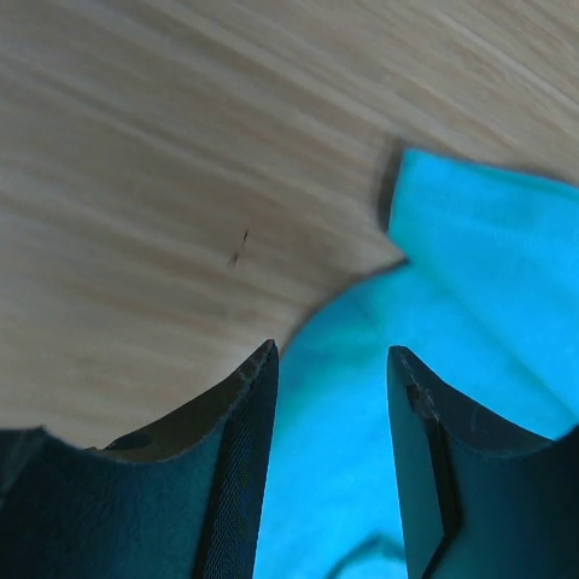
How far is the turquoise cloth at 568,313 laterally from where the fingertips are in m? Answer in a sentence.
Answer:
The left/right displacement of the turquoise cloth at 568,313 relative to the tool tip is 0.090 meters right.
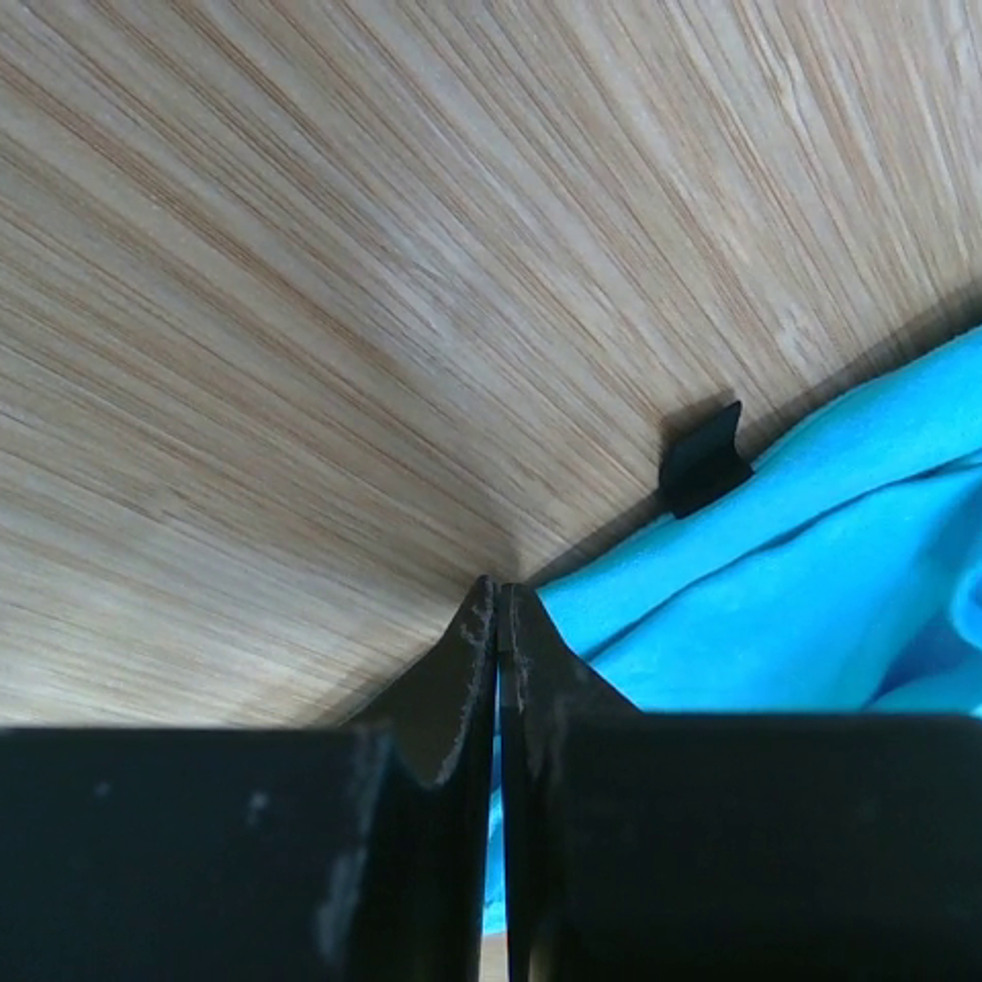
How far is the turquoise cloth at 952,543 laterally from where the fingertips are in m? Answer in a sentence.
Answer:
The left/right displacement of the turquoise cloth at 952,543 relative to the tool tip is 0.104 meters right.
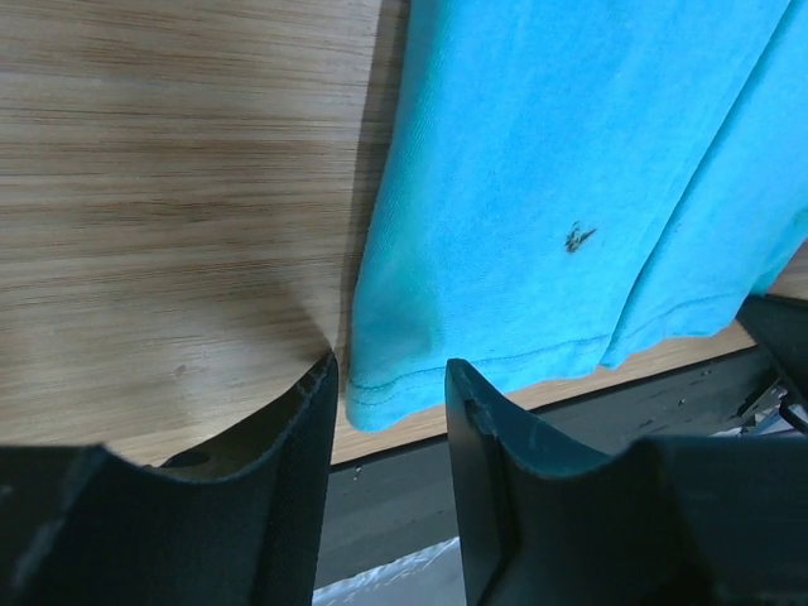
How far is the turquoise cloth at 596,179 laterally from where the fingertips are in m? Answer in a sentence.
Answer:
The left/right displacement of the turquoise cloth at 596,179 relative to the tool tip is 0.058 meters right.
